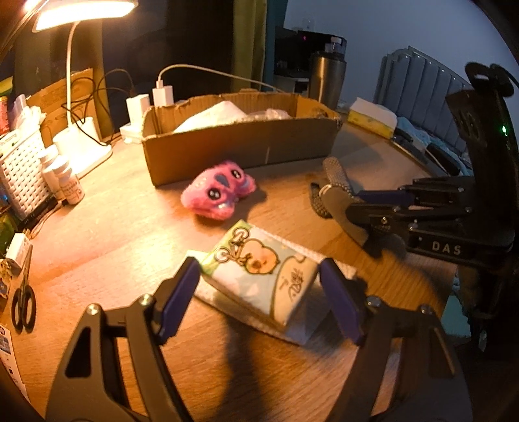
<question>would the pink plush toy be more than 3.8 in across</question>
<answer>No</answer>
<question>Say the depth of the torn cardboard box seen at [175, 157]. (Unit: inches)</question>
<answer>7.7 in</answer>
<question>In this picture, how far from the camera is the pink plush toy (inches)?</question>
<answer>6.9 in</answer>
